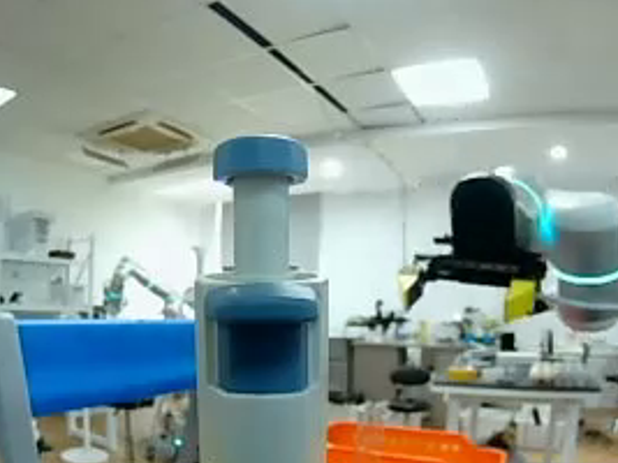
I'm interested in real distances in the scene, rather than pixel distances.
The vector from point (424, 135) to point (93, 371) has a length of 4.12 m.
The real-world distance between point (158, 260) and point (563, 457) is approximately 5.47 m.
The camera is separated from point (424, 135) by 4.17 m.
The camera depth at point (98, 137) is 4.33 m.
